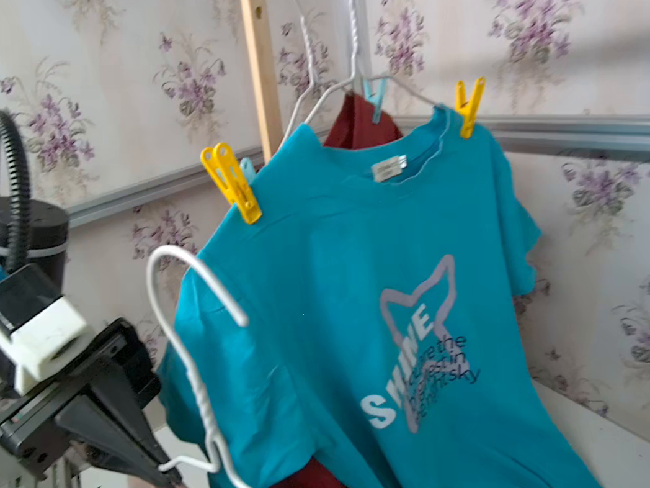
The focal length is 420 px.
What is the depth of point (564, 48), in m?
0.530
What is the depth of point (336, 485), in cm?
40.5
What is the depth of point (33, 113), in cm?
60.2
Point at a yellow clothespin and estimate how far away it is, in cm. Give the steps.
Location: (219, 161)
Edges: (211, 147), (256, 221)
Apparent size = √((256 − 211)² + (221 − 147)²) = 87 px
Physical size ≈ 5.8 cm
Depth = focal length × physical size / apparent size = 420 × 5.8 / 87 = 28.0 cm
